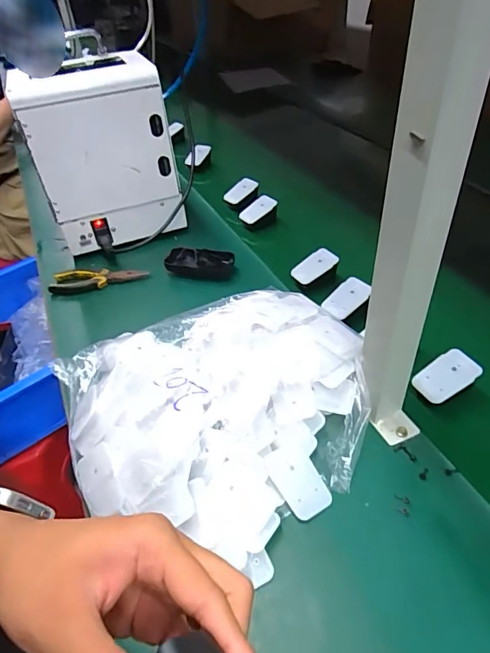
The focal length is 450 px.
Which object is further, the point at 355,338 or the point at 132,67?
the point at 132,67

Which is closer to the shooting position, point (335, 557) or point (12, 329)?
point (335, 557)

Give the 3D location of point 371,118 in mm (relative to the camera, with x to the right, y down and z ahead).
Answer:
(374, -617, 1326)

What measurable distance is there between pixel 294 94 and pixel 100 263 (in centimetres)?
113.3

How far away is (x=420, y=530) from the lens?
0.407m

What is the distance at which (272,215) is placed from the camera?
850mm

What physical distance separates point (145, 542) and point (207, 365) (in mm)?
298

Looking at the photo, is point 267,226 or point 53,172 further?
point 267,226

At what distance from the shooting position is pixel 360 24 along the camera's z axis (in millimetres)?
2276

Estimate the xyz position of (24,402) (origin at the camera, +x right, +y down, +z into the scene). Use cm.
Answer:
(-38.6, 13.4, 78.5)

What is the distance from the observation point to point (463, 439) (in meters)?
0.496

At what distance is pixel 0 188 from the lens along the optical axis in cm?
130.2

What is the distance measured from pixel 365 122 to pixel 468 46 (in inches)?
45.92

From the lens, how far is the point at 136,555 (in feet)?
0.702

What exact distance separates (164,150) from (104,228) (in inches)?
6.67

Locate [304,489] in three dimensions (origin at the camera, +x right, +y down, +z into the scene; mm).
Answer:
(57, 156, 430)

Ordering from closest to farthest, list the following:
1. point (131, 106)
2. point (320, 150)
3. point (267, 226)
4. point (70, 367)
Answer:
1. point (70, 367)
2. point (131, 106)
3. point (267, 226)
4. point (320, 150)

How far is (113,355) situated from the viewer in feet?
1.934

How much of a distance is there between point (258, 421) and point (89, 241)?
492 millimetres

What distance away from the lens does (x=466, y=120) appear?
0.312m

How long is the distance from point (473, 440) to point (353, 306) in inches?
9.06

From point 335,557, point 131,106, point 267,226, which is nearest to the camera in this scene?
point 335,557

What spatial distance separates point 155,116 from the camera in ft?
2.281
